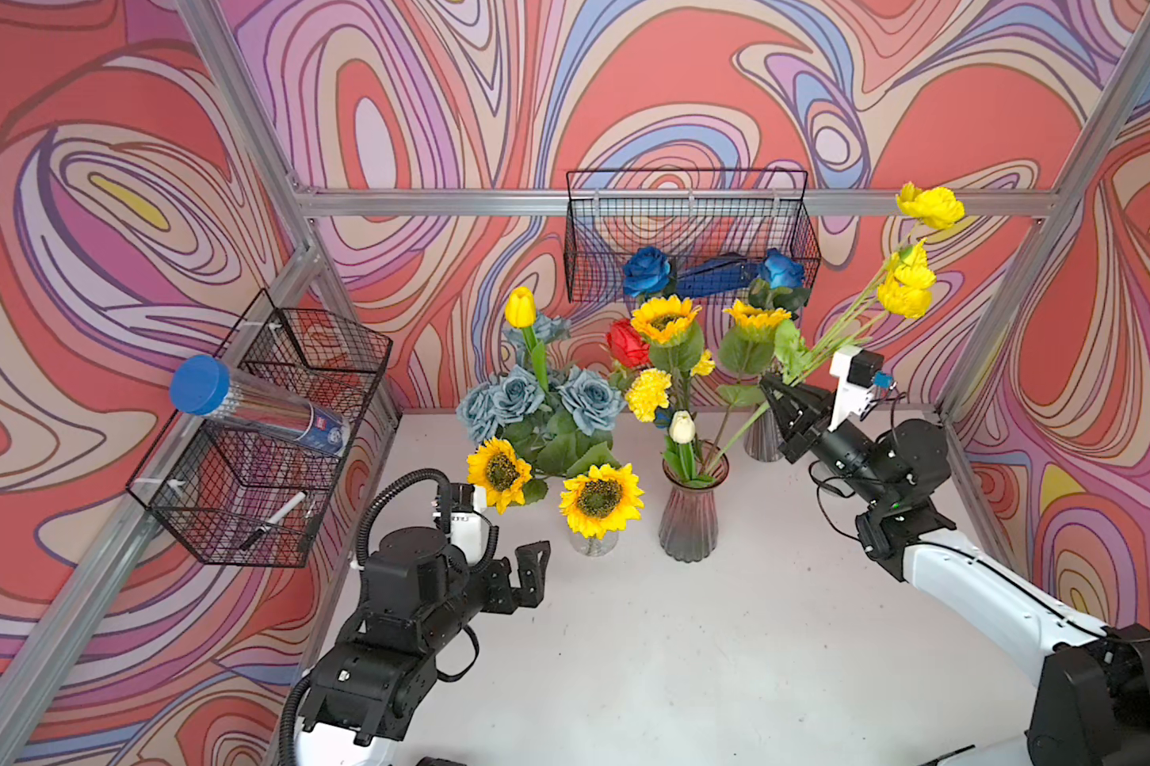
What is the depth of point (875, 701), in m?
0.856
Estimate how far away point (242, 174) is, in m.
0.815
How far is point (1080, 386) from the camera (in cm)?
88.9
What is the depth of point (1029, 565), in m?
1.018
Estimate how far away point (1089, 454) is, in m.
0.868
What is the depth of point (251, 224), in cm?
83.1
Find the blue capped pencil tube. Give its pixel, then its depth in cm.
(212, 388), 62.4 cm
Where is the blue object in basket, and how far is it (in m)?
(728, 272), 0.917 m
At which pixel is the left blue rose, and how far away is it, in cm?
(646, 271), 75.5 cm
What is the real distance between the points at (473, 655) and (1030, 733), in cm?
50.5
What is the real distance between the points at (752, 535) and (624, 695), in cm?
35.6
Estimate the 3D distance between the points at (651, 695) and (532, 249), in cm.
75.2
